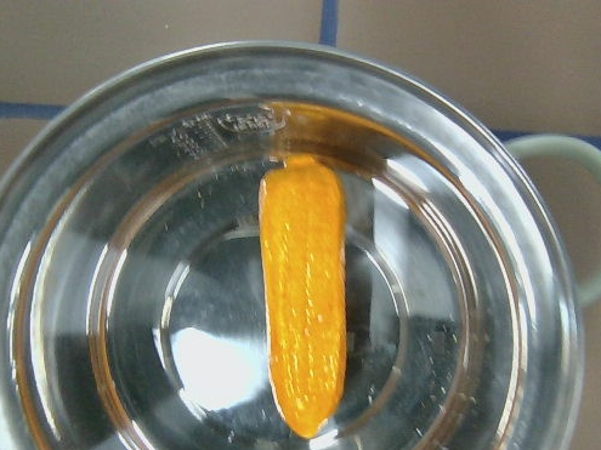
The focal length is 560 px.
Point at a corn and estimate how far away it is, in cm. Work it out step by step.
Location: (300, 194)
Endpoints: (302, 155), (302, 436)
Size in pixels = 436 - 155 = 281 px
Physical size ~ 13.5 cm
Distance from the camera = focal length * physical size / size in pixels = 560 * 13.5 / 281 = 26.9 cm
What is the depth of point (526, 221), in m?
0.209
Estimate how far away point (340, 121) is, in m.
0.231
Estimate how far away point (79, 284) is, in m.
0.258
